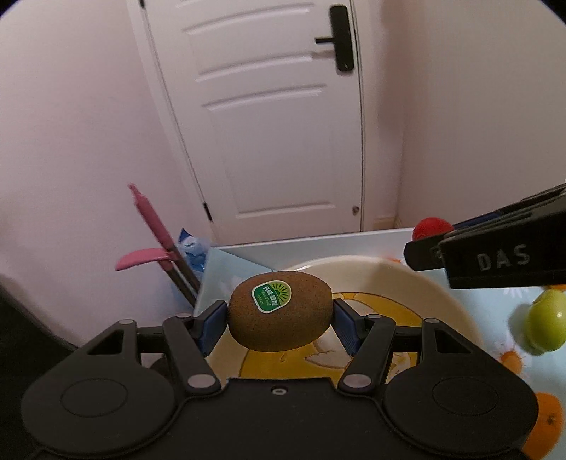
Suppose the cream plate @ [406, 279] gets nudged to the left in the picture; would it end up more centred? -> yes
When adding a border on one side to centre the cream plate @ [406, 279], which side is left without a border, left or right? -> left
